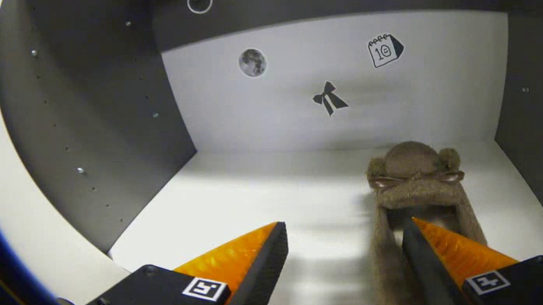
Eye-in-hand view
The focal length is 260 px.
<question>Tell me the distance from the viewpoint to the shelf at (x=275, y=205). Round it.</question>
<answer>~29 cm.</answer>
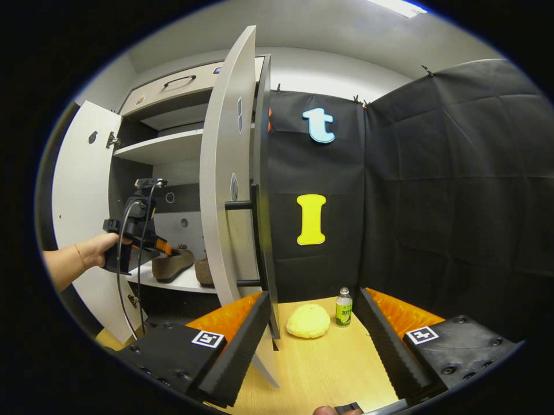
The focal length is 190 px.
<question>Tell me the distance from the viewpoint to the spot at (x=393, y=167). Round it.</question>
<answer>~90 cm.</answer>
